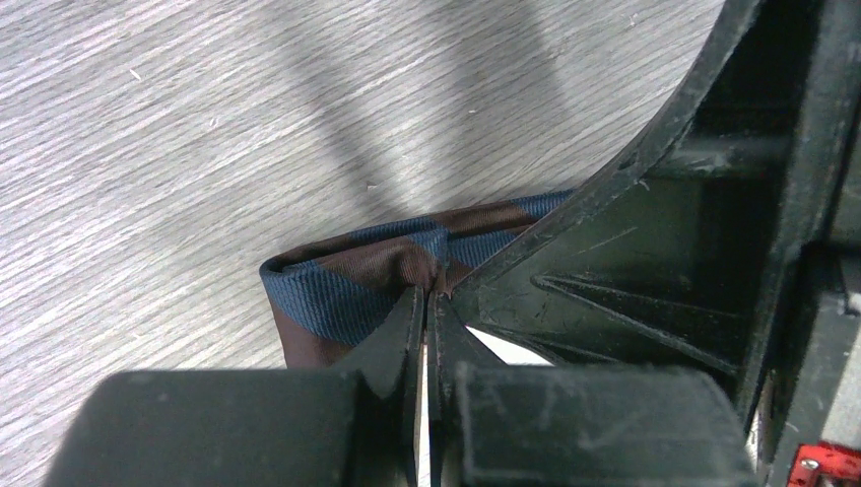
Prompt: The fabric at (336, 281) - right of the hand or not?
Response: no

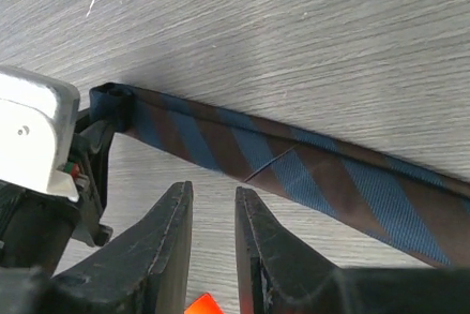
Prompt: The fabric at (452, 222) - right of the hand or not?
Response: yes

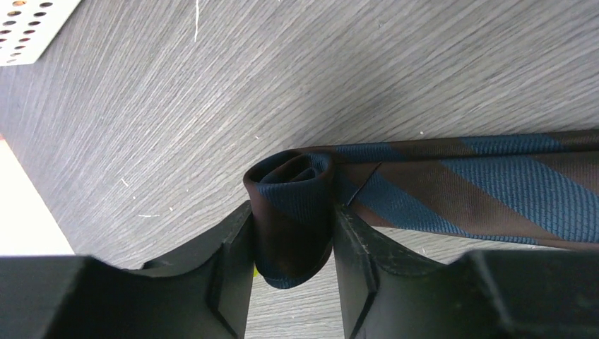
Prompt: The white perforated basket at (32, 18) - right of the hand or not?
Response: no

